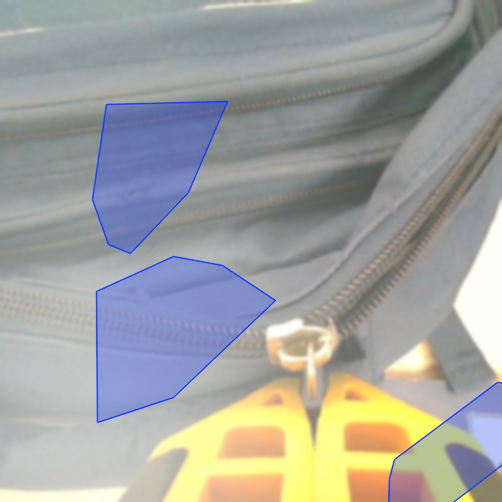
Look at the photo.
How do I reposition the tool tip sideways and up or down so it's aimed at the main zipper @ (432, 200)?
3.0 cm to the right / 3.8 cm up
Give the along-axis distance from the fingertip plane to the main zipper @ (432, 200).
~2.9 cm
